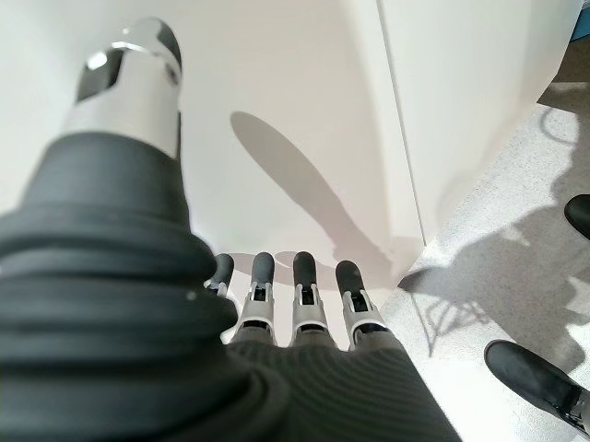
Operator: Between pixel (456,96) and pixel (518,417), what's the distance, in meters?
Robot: 0.511
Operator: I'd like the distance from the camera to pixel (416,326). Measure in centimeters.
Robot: 54.9
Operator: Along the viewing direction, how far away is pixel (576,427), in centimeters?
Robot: 41.4
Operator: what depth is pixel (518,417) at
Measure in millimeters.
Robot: 460
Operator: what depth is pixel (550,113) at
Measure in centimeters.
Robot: 59.8
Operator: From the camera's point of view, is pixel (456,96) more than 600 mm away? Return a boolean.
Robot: false
